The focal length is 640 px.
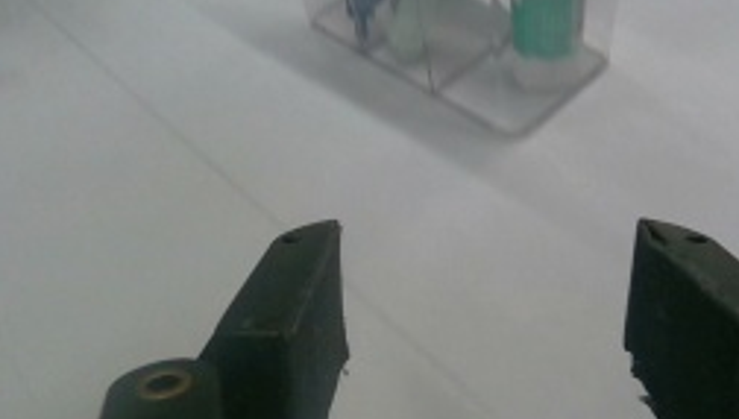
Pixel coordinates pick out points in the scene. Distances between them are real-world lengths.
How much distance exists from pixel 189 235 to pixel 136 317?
0.03 metres

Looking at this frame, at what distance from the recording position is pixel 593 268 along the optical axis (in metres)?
0.19

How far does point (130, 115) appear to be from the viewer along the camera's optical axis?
0.28 meters

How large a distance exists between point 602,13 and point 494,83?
4.5 centimetres

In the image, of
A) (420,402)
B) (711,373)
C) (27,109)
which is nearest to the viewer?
(711,373)

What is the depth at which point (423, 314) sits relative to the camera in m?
0.19

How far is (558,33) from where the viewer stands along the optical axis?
8.50 inches

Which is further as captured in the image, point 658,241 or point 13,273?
point 13,273

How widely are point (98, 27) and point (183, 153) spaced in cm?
11.8

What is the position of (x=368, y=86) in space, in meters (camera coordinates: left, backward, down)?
(0.000, -0.263, -0.050)

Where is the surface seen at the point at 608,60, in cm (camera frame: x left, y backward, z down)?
(-9.4, -24.4, -5.9)

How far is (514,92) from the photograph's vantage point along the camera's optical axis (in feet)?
0.78

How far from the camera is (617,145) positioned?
0.22 metres

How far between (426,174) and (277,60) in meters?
0.10

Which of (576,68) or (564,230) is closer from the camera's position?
(564,230)

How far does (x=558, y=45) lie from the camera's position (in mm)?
220

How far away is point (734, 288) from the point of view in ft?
0.25
